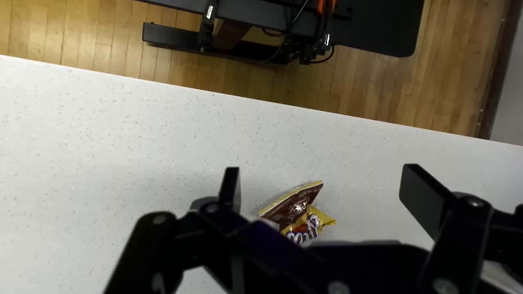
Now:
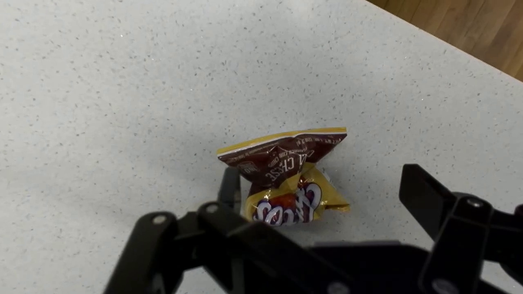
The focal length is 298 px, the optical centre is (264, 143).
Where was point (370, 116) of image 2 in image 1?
[332, 167]
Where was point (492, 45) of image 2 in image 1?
[400, 61]
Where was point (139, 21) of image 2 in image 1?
[197, 154]
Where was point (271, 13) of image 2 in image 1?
[265, 130]
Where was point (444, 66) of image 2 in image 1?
[362, 129]
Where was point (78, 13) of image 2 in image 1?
[163, 159]
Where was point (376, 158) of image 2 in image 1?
[341, 188]
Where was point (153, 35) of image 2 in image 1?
[205, 159]
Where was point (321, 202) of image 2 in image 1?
[320, 223]
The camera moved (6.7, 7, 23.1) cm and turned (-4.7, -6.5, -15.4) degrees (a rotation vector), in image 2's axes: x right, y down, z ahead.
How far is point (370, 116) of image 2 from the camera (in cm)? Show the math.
Same point in image 1: (332, 167)
Lens distortion: small
Corrected for the turn = (332, 167) rotated by (4.7, 6.5, 15.4) degrees = (362, 165)
Disparity in y = 165 - 116 = 49 px
Pixels from centre = 165 - 143 = 22 px
Depth = (focal length × move down - pixels from centre × move ahead) / disparity = (298 × 7 - 22 × 23.1) / 49 = (2086 - 508.2) / 49 = 1577.8 / 49 = 32.2 cm
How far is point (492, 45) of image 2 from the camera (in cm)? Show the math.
Same point in image 1: (400, 61)
Lens distortion: small
Corrected for the turn = (400, 61) rotated by (4.7, 6.5, 15.4) degrees = (469, 76)
Disparity in y = 76 - 45 = 31 px
Pixels from centre = 76 - 143 = -67 px
Depth = (focal length × move down - pixels from centre × move ahead) / disparity = (298 × 7 - (-67) × 23.1) / 31 = (2086 - (-1547.7)) / 31 = 3633.7 / 31 = 117.2 cm
